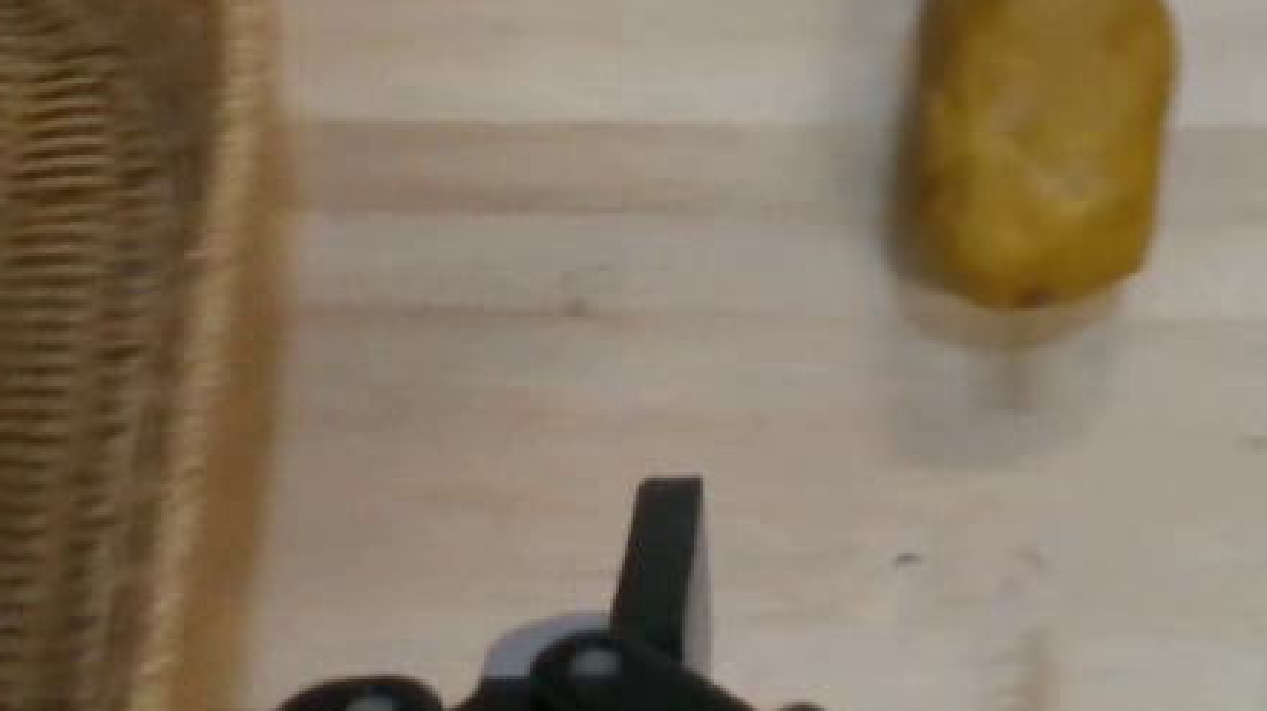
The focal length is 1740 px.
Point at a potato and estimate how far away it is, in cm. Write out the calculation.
Pixel: (1043, 87)
Endpoints: (914, 106), (1163, 126)
Span in the image = √((1163 − 914)² + (126 − 106)²) = 250 px
True span ≈ 5.3 cm
Distance = focal length × true span ÷ span in the image = 1740 × 5.3 ÷ 250 = 36.9 cm
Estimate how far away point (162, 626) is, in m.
0.320
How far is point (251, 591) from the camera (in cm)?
40.1
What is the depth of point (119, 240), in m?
0.426
